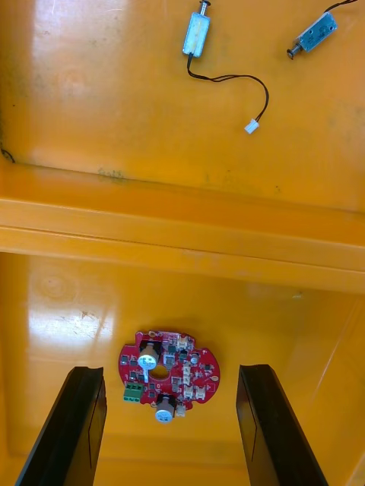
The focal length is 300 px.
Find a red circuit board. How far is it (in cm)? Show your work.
Location: (179, 355)
Endpoints: (119, 365), (219, 374)
Apparent size = √((219 − 119)² + (374 − 365)²) = 100 px
Physical size ≈ 8.9 cm
Depth = focal length × physical size / apparent size = 300 × 8.9 / 100 = 26.7 cm
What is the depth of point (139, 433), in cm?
30.8
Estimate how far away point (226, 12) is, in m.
0.17
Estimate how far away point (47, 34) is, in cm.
17.7
